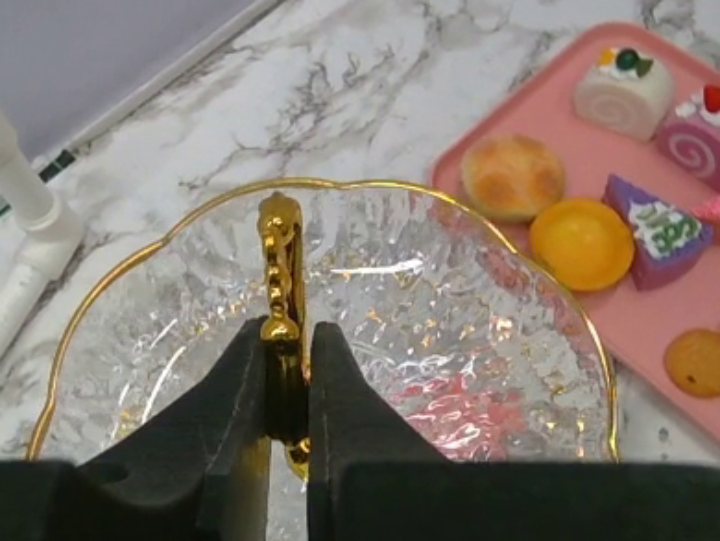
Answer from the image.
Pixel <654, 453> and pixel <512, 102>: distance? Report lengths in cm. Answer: 25.7
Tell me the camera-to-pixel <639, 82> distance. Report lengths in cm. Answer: 47.9
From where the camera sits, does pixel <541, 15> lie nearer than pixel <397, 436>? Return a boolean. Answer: false
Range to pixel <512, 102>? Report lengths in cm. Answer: 52.9
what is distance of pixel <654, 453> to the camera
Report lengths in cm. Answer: 42.4
